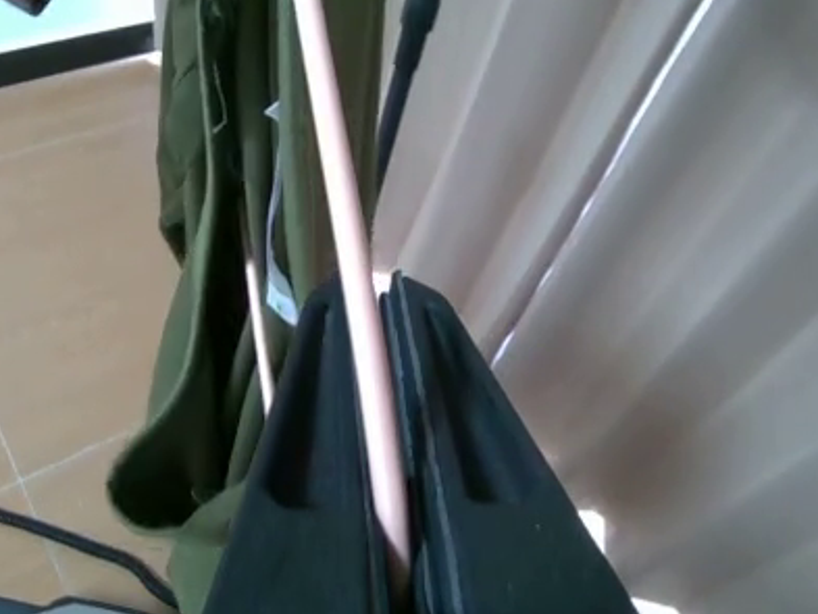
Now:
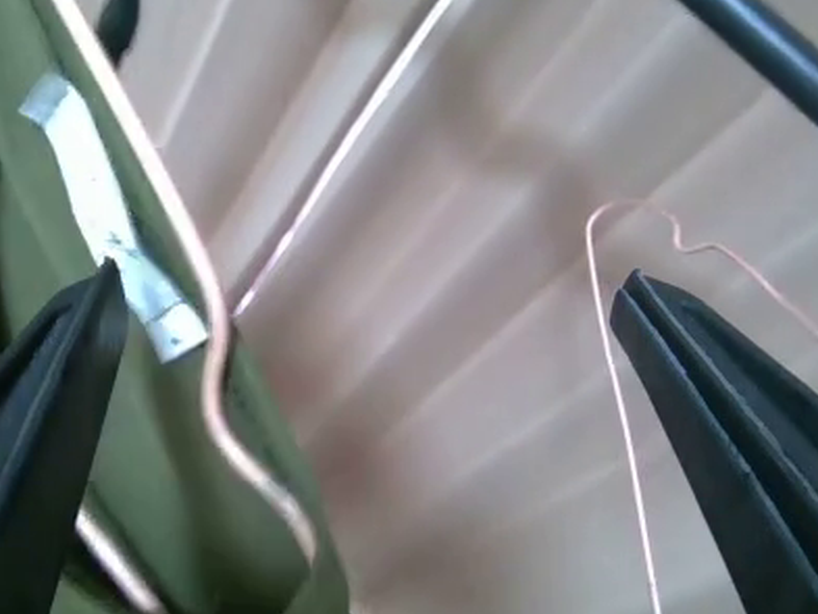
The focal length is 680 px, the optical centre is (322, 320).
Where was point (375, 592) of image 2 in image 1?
[709, 593]
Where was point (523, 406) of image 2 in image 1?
out of view
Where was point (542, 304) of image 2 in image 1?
out of view
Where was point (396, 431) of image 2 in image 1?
[728, 405]
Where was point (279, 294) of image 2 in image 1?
[586, 265]
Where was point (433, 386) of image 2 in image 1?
[773, 349]
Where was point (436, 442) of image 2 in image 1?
[779, 414]
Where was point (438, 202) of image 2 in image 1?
[767, 138]
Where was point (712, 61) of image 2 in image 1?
out of view
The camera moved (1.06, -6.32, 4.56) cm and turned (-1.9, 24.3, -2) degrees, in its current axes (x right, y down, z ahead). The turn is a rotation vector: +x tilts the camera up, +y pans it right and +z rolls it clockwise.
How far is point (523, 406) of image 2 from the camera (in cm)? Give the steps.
Same point in image 1: out of view, so can't triangulate
Estimated depth ≈ 75.1 cm
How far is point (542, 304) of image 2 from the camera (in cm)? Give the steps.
Same point in image 1: out of view, so can't triangulate
Estimated depth ≈ 68.2 cm
